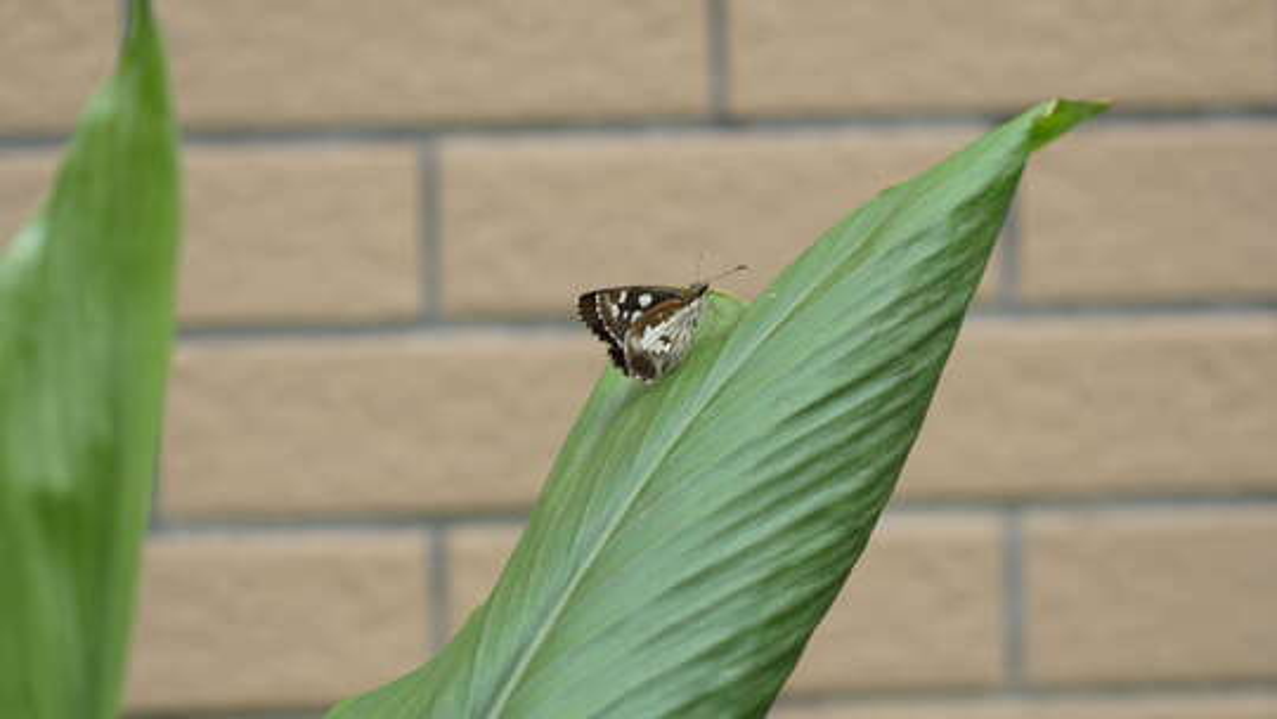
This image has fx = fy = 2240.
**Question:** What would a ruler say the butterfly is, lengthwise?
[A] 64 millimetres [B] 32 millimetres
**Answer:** [B] 32 millimetres

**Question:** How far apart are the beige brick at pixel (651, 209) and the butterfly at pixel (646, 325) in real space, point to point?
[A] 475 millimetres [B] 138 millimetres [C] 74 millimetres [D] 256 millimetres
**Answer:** [D] 256 millimetres

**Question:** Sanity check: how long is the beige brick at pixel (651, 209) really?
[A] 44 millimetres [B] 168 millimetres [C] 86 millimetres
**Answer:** [B] 168 millimetres

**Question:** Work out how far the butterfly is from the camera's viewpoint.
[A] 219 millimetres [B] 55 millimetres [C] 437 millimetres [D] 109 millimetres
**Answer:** [C] 437 millimetres

